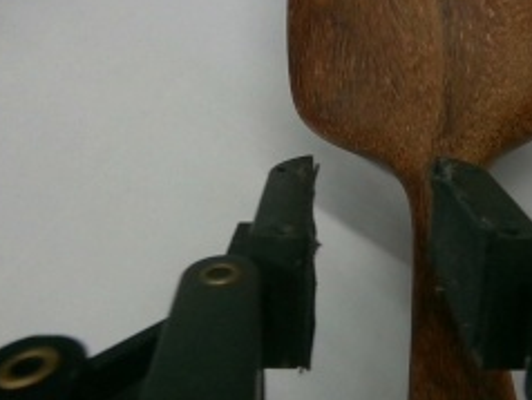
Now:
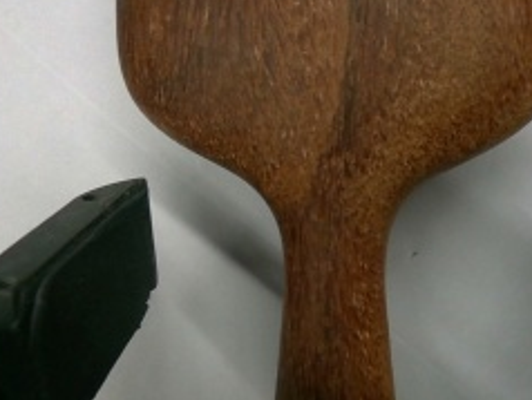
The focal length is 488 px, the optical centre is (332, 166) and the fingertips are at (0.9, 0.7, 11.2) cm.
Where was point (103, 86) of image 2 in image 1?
[259, 124]
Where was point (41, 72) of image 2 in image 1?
[217, 118]
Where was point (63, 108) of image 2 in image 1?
[233, 140]
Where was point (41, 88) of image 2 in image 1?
[217, 128]
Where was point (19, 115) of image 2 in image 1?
[204, 147]
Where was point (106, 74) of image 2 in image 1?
[261, 117]
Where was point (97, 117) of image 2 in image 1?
[258, 144]
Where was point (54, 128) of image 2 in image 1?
[229, 154]
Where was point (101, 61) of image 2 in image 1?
[257, 108]
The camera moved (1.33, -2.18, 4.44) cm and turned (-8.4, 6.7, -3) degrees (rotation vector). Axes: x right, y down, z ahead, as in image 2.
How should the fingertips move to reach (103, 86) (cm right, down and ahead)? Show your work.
Match in image 1: (259, 124)
Lens distortion: small
With the camera's turn undone = (259, 124) rotated by (8.4, -6.7, 3) degrees = (201, 43)
Shift in x = 201 - 103 = 98 px
Pixels from centre = 201 - 332 = -131 px
Depth = (focal length × move right - pixels from centre × move ahead) / shift = (488 × 1.33 - (-131) × 4.44) / 98 = (649.04 - (-581.64)) / 98 = 1230.68 / 98 = 12.6 cm
Right of the camera = (x - centre x) × depth / focal length = (103 - 332) × 12.6 / 488 = -5.9 cm
Down from the camera = (y - centre y) × depth / focal length = (86 - 166) × 12.6 / 488 = -2.1 cm
Offset = (right, down, depth) - fingertips = (-5.9, -2.1, 12.6) - (0.9, 0.7, 11.2) = (-6.8, -2.8, 1.4) cm
Between the fingers? no
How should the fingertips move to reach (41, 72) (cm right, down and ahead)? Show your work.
Match in image 1: (217, 118)
Lens distortion: small
With the camera's turn undone = (217, 118) rotated by (8.4, -6.7, 3) degrees = (155, 33)
Shift in x = 155 - 41 = 114 px
Pixels from centre = 155 - 332 = -177 px
Depth = (focal length × move right - pixels from centre × move ahead) / shift = (488 × 1.33 - (-177) × 4.44) / 114 = (649.04 - (-785.88)) / 114 = 1434.92 / 114 = 12.6 cm
Right of the camera = (x - centre x) × depth / focal length = (41 - 332) × 12.6 / 488 = -7.5 cm
Down from the camera = (y - centre y) × depth / focal length = (72 - 166) × 12.6 / 488 = -2.4 cm
Offset = (right, down, depth) - fingertips = (-7.5, -2.4, 12.6) - (0.9, 0.7, 11.2) = (-8.4, -3.1, 1.4) cm
Between the fingers? no
